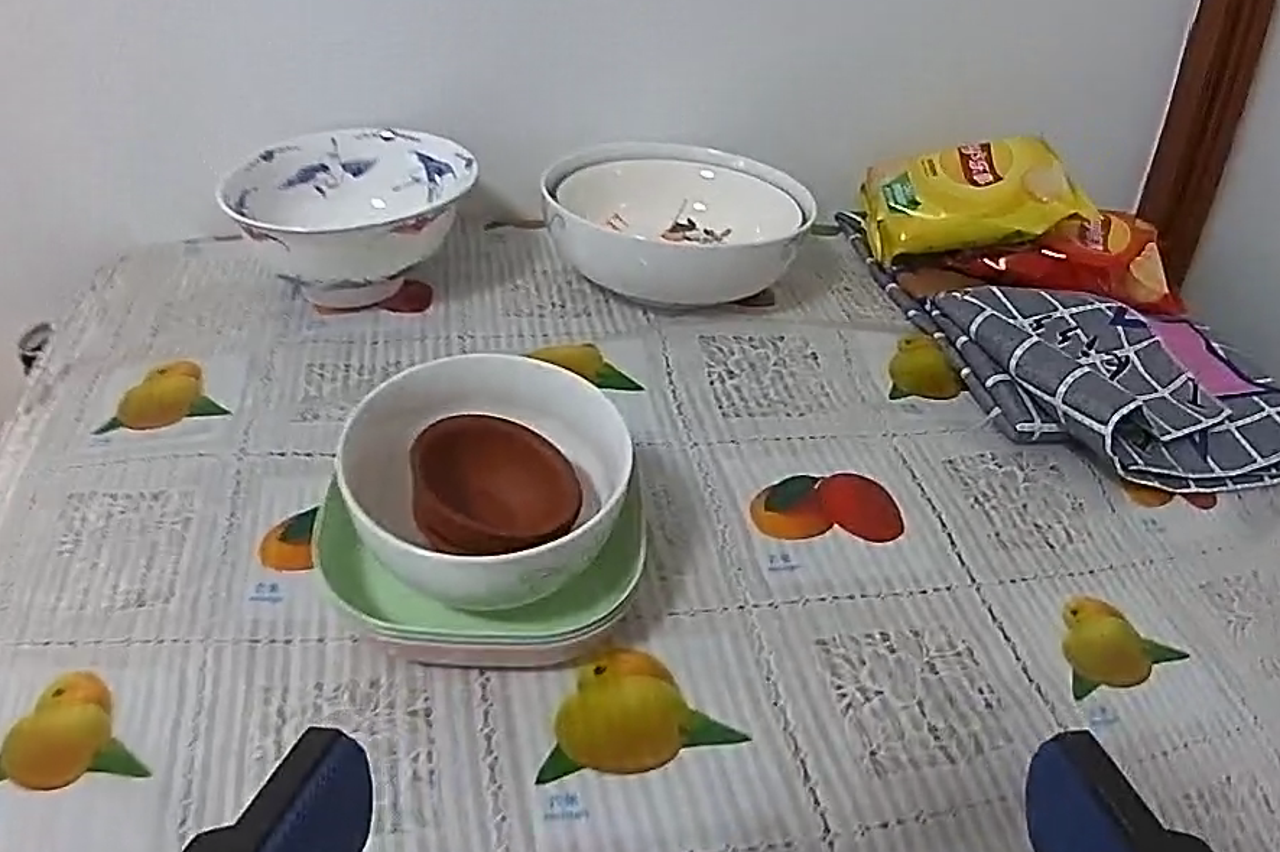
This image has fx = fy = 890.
Prompt: Not the length, the width: how wide is the white bowl at <525, 389>?
Response: 122 millimeters

Prompt: Checking: how far is the pale green plate from my camera right now?
Response: It's 370 millimeters away.

Prompt: Which object lies further away from the lens, the grey checked cloth at <1094, 389> or the white bowl at <525, 389>?
Response: The grey checked cloth lies farther out.

